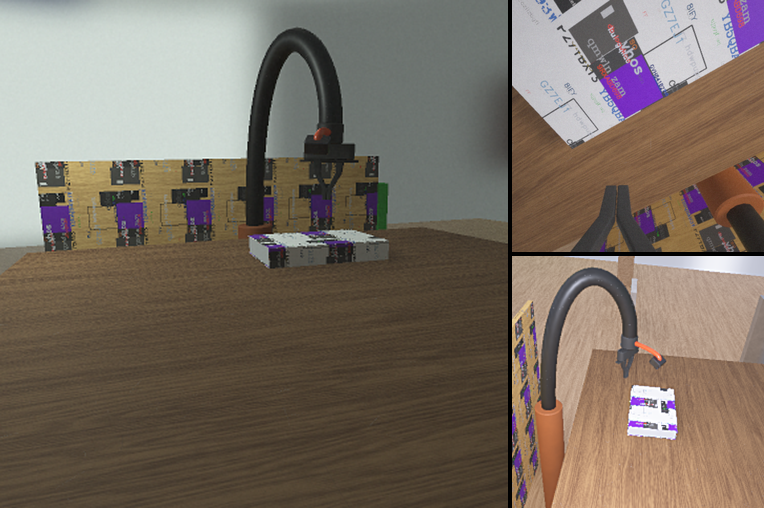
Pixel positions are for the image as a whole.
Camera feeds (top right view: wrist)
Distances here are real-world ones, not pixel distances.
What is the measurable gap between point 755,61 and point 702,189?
24.9 centimetres

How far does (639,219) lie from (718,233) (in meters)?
0.258

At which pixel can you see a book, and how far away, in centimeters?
(609, 52), 14.5 centimeters

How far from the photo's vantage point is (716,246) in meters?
0.411

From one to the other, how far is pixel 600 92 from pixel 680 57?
0.269ft

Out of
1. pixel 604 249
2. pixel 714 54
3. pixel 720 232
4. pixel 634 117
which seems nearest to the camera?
pixel 714 54

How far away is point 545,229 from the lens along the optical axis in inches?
11.74

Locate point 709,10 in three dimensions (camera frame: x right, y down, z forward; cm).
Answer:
(6.0, -9.6, 13.9)

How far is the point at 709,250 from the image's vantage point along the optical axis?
41.3cm

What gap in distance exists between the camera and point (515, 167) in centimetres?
23.1

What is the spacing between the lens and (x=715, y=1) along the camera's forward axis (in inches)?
5.36

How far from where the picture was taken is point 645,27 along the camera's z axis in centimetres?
13.9

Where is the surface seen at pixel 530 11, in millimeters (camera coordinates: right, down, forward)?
(-84, -89, 126)

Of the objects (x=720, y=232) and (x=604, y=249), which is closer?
(x=720, y=232)

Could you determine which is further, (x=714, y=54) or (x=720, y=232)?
(x=720, y=232)

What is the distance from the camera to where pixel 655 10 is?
135mm

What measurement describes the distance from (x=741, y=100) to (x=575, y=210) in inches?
12.16

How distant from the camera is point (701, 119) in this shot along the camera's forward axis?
0.226 m
